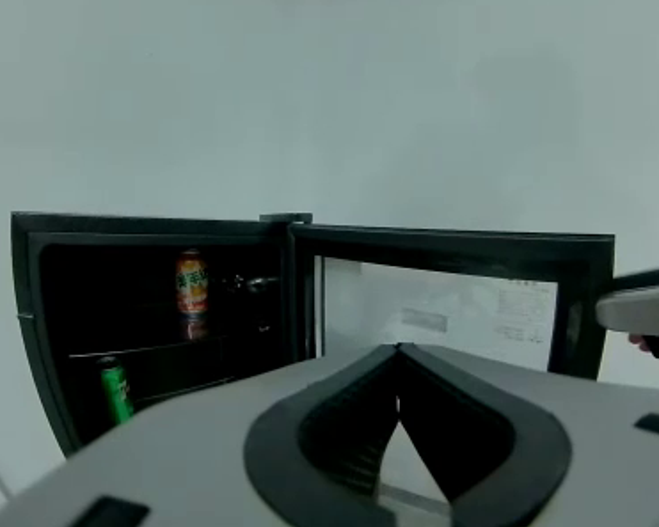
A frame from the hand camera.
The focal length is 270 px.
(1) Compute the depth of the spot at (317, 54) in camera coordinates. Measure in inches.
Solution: 30.3
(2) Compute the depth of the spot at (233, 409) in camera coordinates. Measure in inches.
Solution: 2.8
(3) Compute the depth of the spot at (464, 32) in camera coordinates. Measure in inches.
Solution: 19.0
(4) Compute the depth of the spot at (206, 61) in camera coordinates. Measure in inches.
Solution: 24.5
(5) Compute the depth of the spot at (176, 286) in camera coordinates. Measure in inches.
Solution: 18.8
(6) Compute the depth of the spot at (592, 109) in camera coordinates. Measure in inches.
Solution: 13.8
